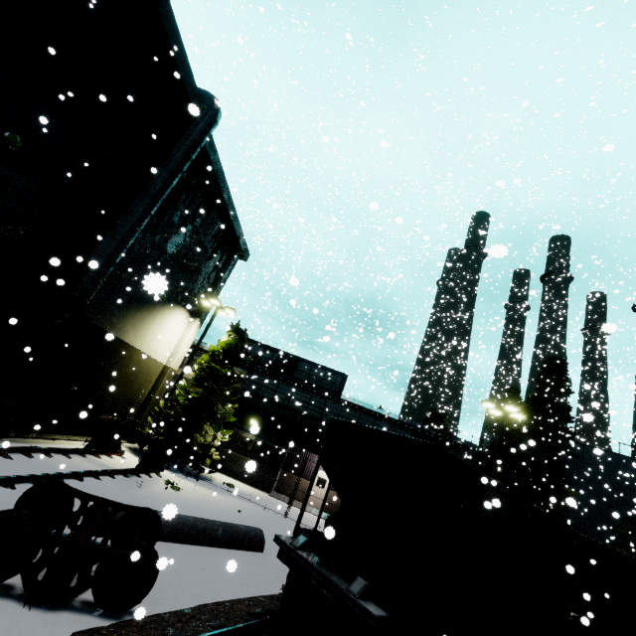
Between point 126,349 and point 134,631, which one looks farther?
point 126,349

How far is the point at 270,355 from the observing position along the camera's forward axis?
94.0 ft

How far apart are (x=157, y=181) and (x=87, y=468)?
11.3m

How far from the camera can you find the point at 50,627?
4.58 metres

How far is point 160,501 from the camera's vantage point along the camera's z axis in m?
11.7

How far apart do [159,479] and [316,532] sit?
9818 mm

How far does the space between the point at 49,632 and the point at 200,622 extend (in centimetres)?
239

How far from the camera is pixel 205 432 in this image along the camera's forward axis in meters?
19.5

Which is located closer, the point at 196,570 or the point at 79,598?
the point at 79,598

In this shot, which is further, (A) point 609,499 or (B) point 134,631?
(A) point 609,499

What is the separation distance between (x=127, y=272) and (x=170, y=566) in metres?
12.7

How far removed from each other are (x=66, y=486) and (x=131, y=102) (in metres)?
13.6

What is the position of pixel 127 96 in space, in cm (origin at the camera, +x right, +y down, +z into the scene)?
(-683, -794, 1141)

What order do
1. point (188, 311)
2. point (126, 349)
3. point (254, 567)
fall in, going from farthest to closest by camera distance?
point (188, 311), point (126, 349), point (254, 567)

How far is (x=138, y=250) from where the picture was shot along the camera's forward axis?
51.2 feet

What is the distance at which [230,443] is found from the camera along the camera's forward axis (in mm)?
22812

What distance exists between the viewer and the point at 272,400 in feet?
78.8

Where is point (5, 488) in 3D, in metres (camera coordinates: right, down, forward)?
(-7.60, 4.14, 7.73)

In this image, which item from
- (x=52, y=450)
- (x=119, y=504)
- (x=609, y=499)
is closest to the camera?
(x=119, y=504)

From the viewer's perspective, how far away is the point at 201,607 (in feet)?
21.0

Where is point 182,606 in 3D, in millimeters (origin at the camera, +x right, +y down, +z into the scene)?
(-2658, 5656, 6230)

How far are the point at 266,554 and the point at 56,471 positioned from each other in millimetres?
7319

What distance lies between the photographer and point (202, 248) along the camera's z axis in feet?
69.8
